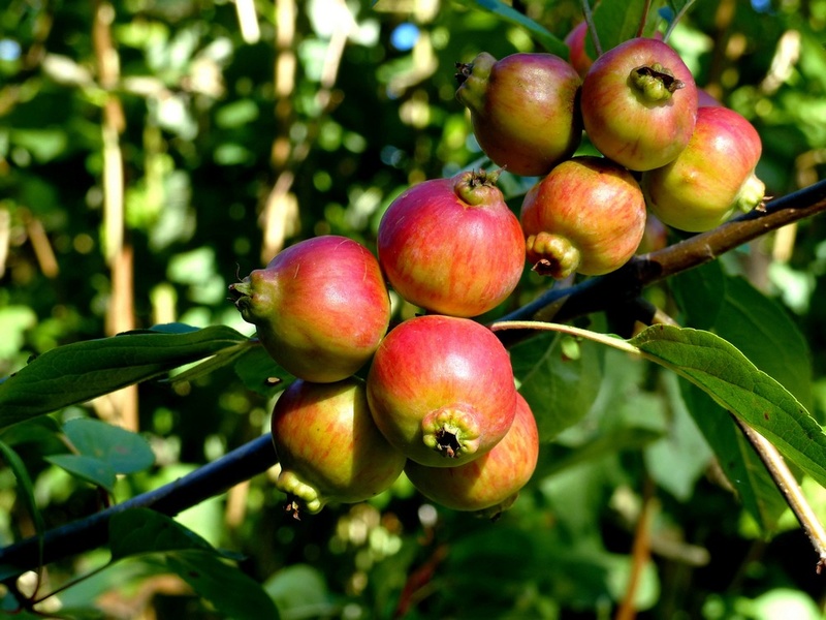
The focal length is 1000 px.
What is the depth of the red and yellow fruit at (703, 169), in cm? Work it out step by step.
Edge pixels: (700, 106), (700, 233)
Actual size: about 3.3 cm
Size in the image = 233 - 106 = 127 px
Depth = focal length * actual size / size in the image = 1000 * 3.3 / 127 = 26.0 cm
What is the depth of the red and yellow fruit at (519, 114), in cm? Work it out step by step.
Edge pixels: (456, 96), (579, 96)
Actual size: about 3.2 cm
Size in the image = 579 - 456 = 123 px
Depth = focal length * actual size / size in the image = 1000 * 3.2 / 123 = 26.0 cm
